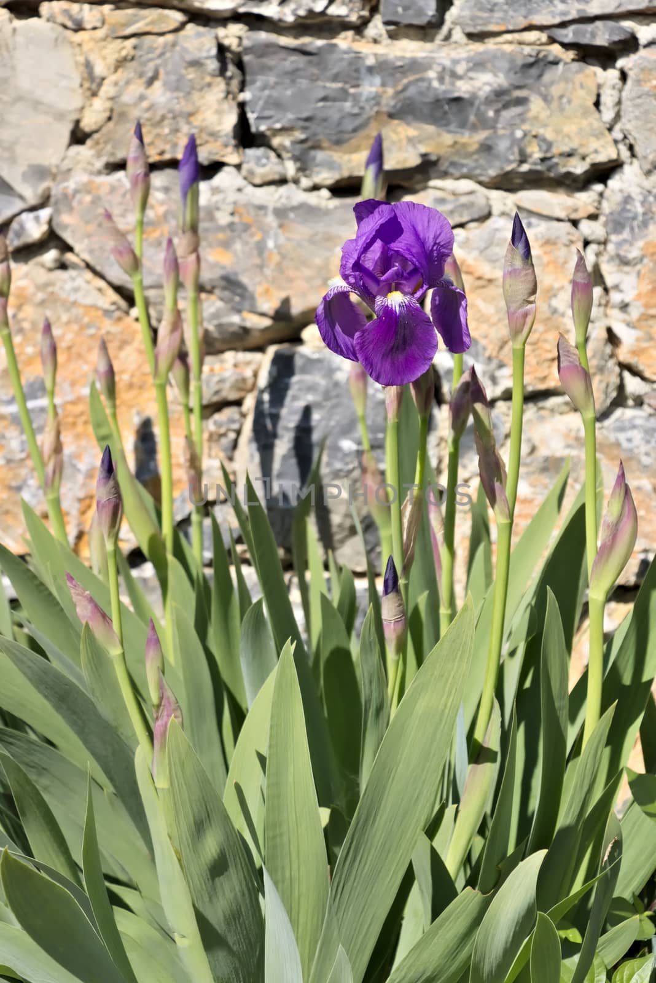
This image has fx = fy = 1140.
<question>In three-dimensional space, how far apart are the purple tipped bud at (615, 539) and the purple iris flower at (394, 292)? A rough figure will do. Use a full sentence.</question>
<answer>The distance separating the purple tipped bud at (615, 539) and the purple iris flower at (394, 292) is roughly 8 inches.</answer>
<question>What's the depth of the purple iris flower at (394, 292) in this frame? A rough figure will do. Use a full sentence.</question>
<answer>The purple iris flower at (394, 292) sits 29 inches from the camera.</answer>
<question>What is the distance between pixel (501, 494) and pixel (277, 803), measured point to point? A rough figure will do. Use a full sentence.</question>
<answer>From pixel (501, 494) to pixel (277, 803) it is 10 inches.</answer>
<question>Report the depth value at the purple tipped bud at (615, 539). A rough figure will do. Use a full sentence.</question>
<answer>From the look of it, the purple tipped bud at (615, 539) is 29 inches from the camera.</answer>
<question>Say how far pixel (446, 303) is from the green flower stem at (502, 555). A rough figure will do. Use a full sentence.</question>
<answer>The distance separating pixel (446, 303) and the green flower stem at (502, 555) is roughly 7 inches.</answer>
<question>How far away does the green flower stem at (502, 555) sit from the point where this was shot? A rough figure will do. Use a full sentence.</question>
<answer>The green flower stem at (502, 555) is at a depth of 29 inches.</answer>
